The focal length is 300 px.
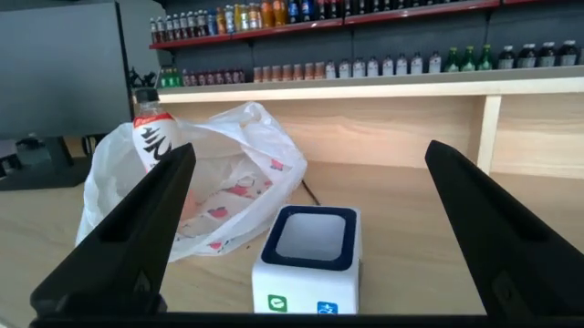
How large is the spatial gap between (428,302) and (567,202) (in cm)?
29.4

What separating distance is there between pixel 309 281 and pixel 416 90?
33.4 centimetres

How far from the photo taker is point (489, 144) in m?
0.43

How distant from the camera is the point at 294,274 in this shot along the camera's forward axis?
0.886ft

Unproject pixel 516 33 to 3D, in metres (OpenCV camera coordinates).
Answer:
(1.167, -0.683, 1.525)

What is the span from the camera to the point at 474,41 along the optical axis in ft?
5.32

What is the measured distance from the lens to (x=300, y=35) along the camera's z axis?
192.2 cm

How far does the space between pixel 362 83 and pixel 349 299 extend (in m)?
0.37

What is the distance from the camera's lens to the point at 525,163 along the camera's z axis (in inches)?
19.52

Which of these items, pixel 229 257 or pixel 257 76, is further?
pixel 257 76

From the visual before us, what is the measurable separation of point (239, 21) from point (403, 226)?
184.2 centimetres

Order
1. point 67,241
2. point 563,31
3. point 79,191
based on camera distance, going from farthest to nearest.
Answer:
point 563,31 > point 79,191 > point 67,241

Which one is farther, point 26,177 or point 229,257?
point 26,177

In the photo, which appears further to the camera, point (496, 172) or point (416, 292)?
point (496, 172)

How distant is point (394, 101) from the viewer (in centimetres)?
56.0

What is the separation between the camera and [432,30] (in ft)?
5.53

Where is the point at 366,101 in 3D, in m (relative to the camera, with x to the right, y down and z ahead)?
(0.147, -0.124, 0.581)

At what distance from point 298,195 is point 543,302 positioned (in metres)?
0.47

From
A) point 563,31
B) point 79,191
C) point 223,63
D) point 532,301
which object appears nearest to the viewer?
point 532,301

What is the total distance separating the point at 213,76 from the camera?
2.01 metres

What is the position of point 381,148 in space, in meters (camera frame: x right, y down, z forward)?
(0.185, -0.033, 0.608)

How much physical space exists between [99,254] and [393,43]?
198.1cm

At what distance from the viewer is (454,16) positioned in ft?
5.34
